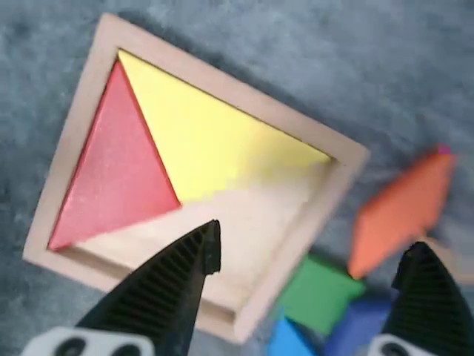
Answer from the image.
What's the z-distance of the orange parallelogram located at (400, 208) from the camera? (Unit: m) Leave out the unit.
0.154
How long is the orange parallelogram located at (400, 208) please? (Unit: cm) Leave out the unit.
6.1
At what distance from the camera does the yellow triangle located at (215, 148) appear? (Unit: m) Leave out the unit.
0.146
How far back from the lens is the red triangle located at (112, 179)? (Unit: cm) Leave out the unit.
15.2
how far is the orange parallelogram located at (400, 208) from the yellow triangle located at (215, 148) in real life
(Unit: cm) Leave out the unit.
8.9
